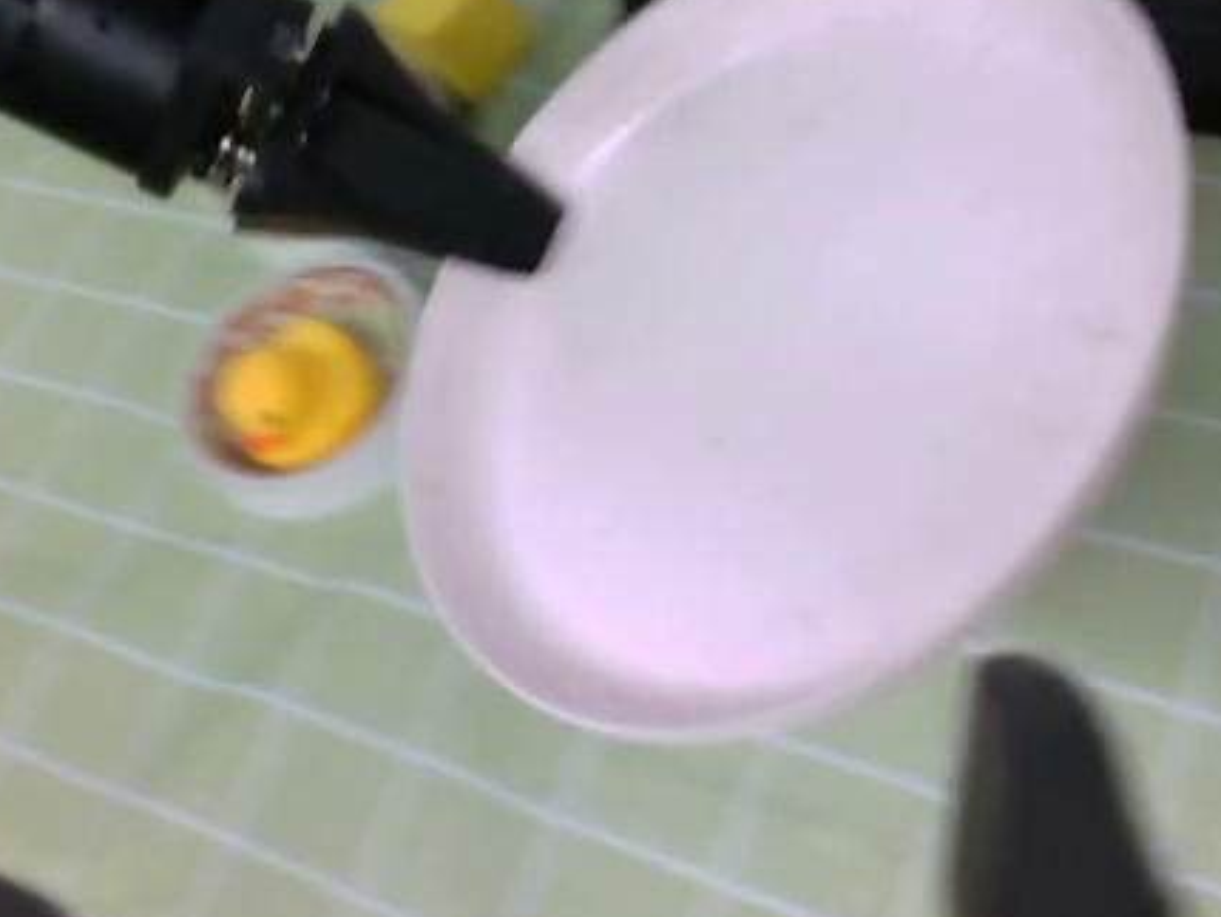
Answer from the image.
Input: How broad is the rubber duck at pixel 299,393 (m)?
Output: roughly 0.047 metres
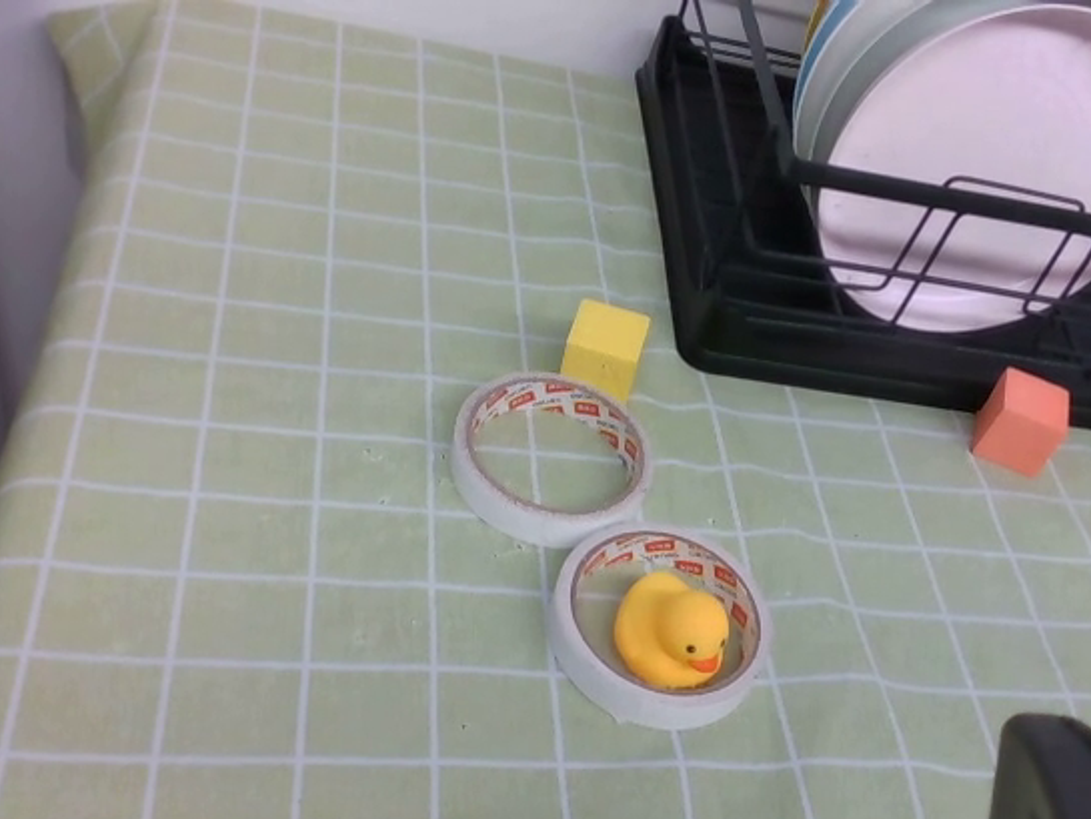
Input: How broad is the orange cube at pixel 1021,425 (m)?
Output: roughly 0.043 metres
